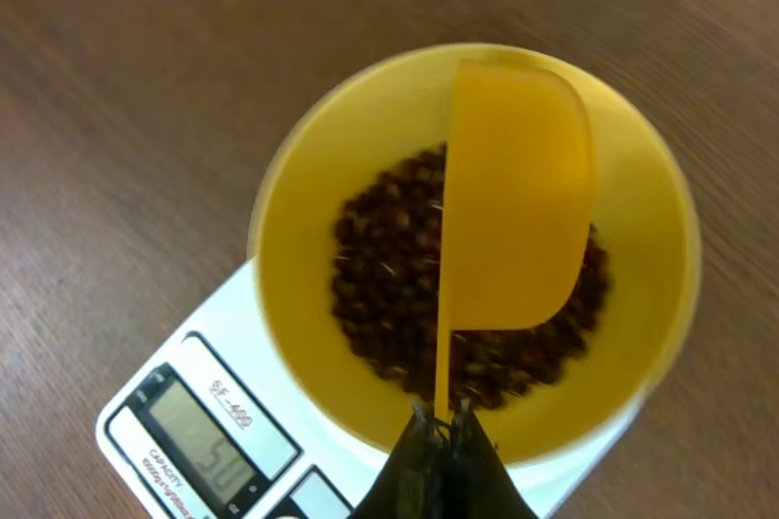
Which way across the photo must the display at x=212, y=454 be dragged so that it reaches the bowl at x=378, y=120? Answer right or left. right
Suppose the yellow scoop at x=507, y=121 doesn't move. Would the display at x=212, y=454 have to travel farther from the camera or closer to the camera to reach it? closer
Pretend the robot grabs the display at x=212, y=454 and brings it to the yellow scoop at x=507, y=121. Does the gripper carry it left or right in the frame? right
From the yellow scoop at x=507, y=121, which vertical direction in the image leads to the display at x=212, y=454? Say up or down. down
Starting from the bowl at x=378, y=120, which way in the image do you go to reach the display at x=212, y=454: up or down? down
Is the display at x=212, y=454 too wide to fit between the fingers when they open to 1.3 in? Reply YES or NO. NO
